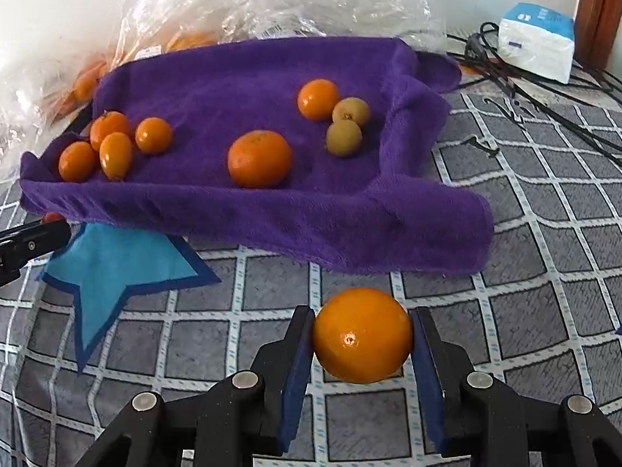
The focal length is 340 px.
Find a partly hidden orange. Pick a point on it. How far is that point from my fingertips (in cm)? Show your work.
Where the fingertips would meet: pixel (364, 324), depth: about 12.9 cm
Partly hidden orange: pixel (362, 338), depth: about 9.7 cm
Forward = object depth - fingertip depth = 9.7 - 12.9 = -3.2 cm
Right of the fingertips: about -0.1 cm
Down from the fingertips: about -0.5 cm
Total distance = sqrt(forward^2 + right^2 + down^2) = sqrt((-3.2)^2 + (-0.1)^2 + (-0.5)^2) = 3.2 cm
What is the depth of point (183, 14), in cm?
32.8
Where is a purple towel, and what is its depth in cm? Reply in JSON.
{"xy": [360, 214], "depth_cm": 16.1}
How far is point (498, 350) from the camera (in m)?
0.148
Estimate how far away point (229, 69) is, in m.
0.303
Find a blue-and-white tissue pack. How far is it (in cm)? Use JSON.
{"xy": [537, 37], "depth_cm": 28.8}
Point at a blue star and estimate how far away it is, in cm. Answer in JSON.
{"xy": [106, 266], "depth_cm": 18.3}
